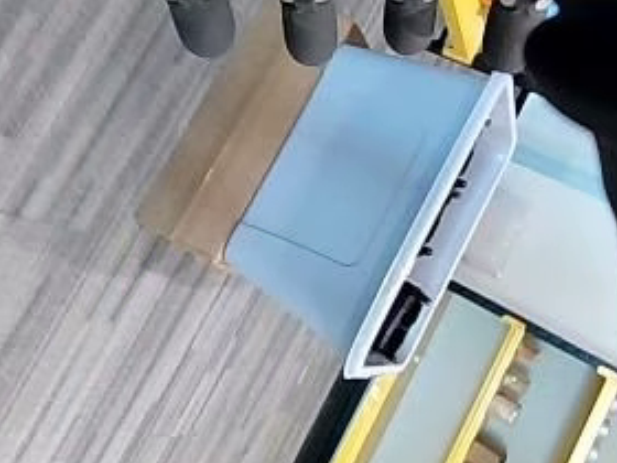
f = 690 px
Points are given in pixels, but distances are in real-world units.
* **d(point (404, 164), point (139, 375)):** 50.4cm
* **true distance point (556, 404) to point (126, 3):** 131.2cm
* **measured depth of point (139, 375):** 100.1cm
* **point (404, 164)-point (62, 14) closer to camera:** Point (62, 14)
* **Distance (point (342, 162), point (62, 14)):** 32.6cm
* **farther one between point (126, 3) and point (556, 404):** Point (556, 404)
